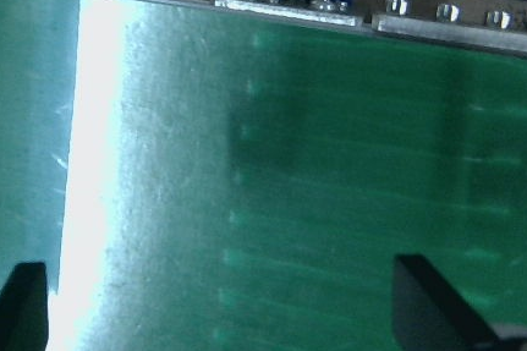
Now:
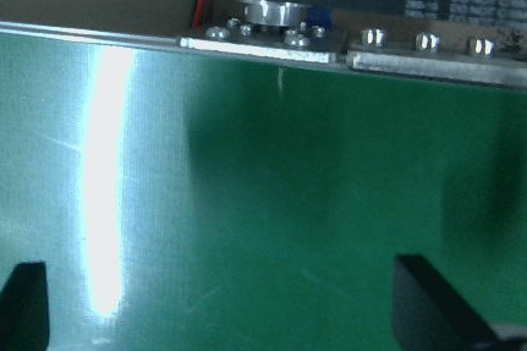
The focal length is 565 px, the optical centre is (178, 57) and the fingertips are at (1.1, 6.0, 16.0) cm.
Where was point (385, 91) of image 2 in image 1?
[407, 54]
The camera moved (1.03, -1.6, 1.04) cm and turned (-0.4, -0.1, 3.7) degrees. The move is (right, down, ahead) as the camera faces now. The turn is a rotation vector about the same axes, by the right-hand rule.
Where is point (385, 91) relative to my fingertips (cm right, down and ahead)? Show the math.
Same point in image 1: (407, 54)
Lens distortion: small
Corrected for the turn = (407, 54) rotated by (0.4, 0.1, -3.7) degrees = (407, 35)
Parallax in y = 35 − 91 = -56 px
Pixels from centre = 35 − 57 = -22 px
Depth = (focal length × move down − pixels from centre × move ahead) ÷ parallax = (565 × (-1.6) − (-22) × 1.04) ÷ (-56) = (-904 − (-22.88)) ÷ (-56) = -881.12 ÷ (-56) = 15.7 cm
Right of the camera = (x − centre x) × depth ÷ focal length = (385 − 178) × 15.7 ÷ 565 = 5.8 cm
Down from the camera = (y − centre y) × depth ÷ focal length = (91 − 57) × 15.7 ÷ 565 = 0.9 cm
From the fingertips = (right, down, depth) − fingertips = (5.8, 0.9, 15.7) − (1.1, 6.0, 16.0) = (4.7, -5.1, -0.3) cm
Between the fingers? no
